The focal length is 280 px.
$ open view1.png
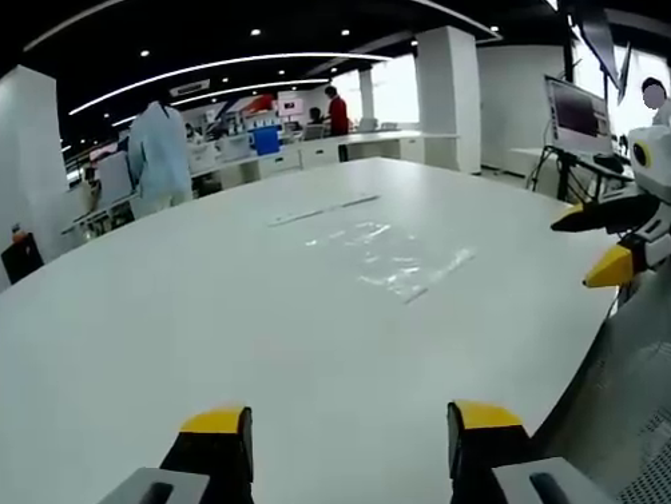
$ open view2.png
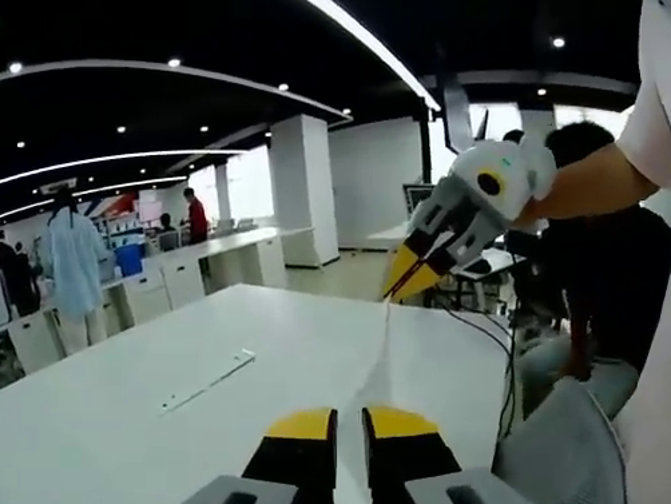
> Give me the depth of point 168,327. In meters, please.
0.873
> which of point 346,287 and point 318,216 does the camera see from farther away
point 318,216
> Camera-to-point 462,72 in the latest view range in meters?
2.844
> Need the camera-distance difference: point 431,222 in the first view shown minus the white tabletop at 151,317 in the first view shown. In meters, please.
0.192
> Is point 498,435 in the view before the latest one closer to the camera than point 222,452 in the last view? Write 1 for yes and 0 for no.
1
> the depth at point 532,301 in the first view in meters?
0.278
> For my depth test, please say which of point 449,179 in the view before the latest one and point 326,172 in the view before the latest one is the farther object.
point 326,172 in the view before the latest one
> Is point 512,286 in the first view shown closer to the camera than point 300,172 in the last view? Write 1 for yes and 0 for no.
1
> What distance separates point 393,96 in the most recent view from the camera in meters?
3.955
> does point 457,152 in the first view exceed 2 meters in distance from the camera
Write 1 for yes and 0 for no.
1
